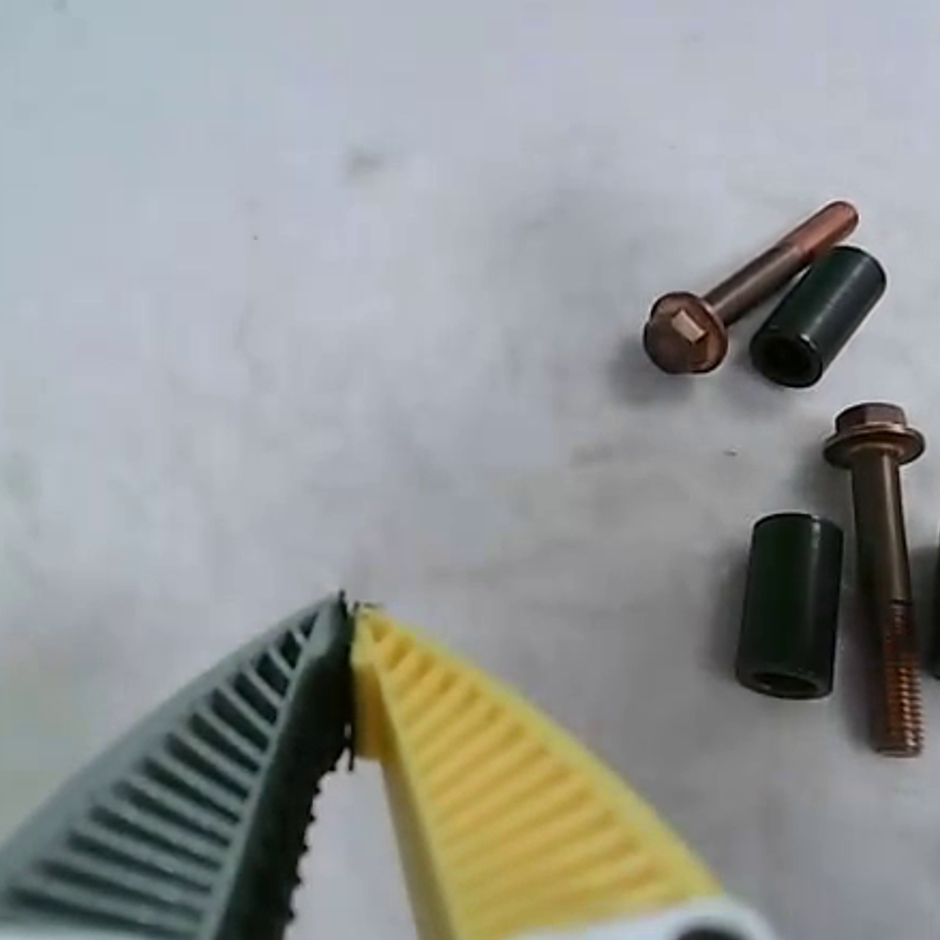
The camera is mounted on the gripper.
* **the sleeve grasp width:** 2 cm.
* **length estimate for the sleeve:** 4 cm.
